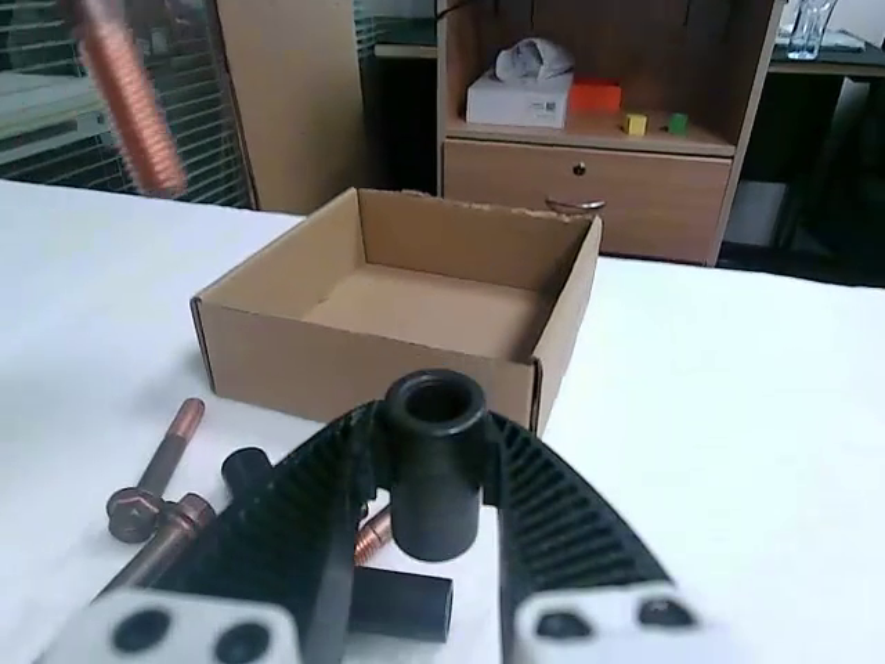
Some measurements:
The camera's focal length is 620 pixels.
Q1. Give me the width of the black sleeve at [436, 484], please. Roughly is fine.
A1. 2 centimeters.

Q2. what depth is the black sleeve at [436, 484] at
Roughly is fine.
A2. 12 centimeters.

